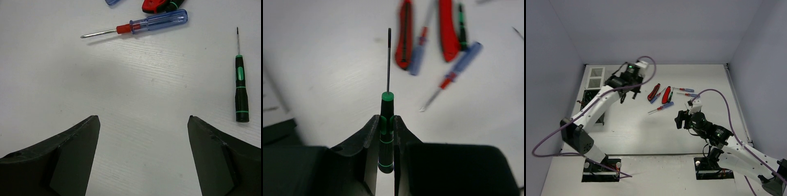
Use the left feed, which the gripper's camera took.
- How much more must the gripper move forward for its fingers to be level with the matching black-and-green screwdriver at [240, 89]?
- 9.7 cm
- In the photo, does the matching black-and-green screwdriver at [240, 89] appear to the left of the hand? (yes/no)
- No
